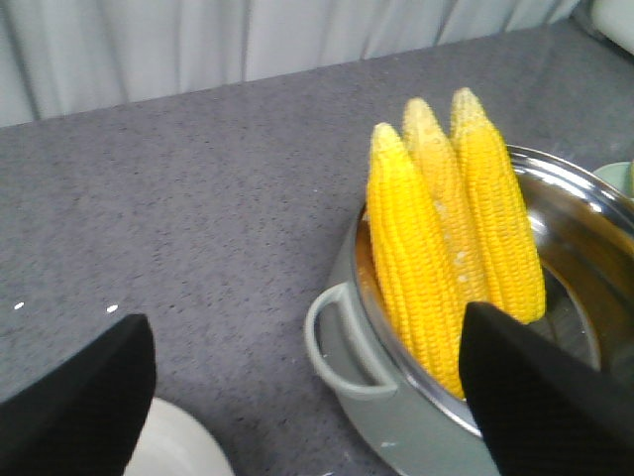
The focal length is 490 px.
### To line up with the white plate near (174, 446), does the gripper go right or left?
Left.

### Is the gripper to the left or right of the corn in the image?
Left.

### For the corn to reach the white plate near (174, 446), which vertical direction in the image does it need to move?
Down.

